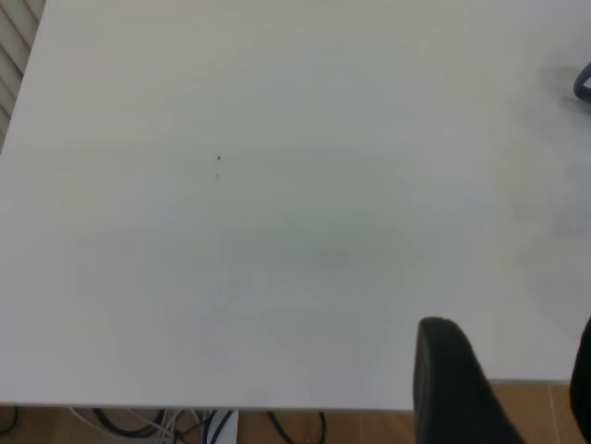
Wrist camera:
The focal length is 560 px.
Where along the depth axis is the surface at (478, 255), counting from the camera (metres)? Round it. 0.50 metres.
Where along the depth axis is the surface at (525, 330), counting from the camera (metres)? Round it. 0.47 metres.
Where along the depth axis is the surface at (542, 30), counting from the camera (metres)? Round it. 0.61 metres.
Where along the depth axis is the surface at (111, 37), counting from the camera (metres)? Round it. 0.63 metres.
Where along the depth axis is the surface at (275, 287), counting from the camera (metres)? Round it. 0.49 metres.
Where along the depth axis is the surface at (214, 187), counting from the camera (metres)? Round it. 0.54 metres.
